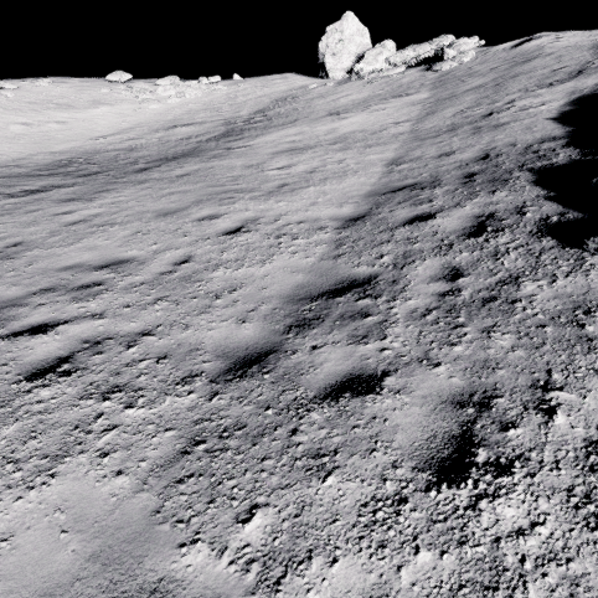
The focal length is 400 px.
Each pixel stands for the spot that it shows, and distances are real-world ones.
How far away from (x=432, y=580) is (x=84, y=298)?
5.47 m

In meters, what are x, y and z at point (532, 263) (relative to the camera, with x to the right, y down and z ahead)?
(2.86, -0.41, 4.94)

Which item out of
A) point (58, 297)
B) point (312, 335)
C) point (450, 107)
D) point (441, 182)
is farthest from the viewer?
point (450, 107)

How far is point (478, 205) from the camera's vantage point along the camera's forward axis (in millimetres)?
6763

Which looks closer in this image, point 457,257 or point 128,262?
point 457,257

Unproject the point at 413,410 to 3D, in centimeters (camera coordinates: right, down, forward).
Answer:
(92, 90, 314)

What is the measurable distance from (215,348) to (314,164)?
8244 millimetres

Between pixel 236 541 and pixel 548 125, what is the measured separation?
11569 millimetres

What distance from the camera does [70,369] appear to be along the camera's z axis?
4.19 metres

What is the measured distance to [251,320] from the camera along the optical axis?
4.82 m

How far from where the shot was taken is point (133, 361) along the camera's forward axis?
424cm

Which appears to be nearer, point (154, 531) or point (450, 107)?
point (154, 531)

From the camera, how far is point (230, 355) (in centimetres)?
422

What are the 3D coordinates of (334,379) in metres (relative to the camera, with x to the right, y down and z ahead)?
(0.33, 0.75, 3.63)

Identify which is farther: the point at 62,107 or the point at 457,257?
the point at 62,107

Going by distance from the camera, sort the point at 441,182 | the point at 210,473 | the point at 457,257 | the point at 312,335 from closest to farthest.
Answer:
the point at 210,473, the point at 312,335, the point at 457,257, the point at 441,182

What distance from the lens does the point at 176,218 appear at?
8383mm

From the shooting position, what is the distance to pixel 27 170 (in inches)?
592

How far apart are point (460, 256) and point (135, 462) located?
181 inches

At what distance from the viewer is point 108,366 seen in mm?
4185

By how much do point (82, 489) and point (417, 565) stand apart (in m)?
2.41

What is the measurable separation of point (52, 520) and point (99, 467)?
46 centimetres

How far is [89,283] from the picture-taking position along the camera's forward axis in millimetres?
6135
